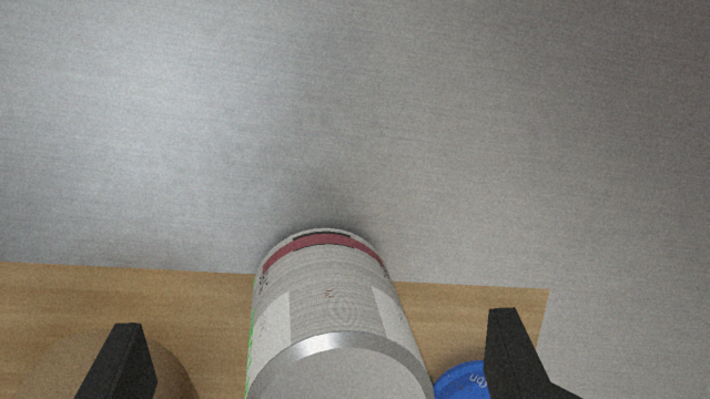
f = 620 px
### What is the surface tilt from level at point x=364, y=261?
90 deg

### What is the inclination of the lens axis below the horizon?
69 deg

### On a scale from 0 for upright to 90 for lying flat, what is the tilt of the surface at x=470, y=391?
90 deg

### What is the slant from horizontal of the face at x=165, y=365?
89 deg

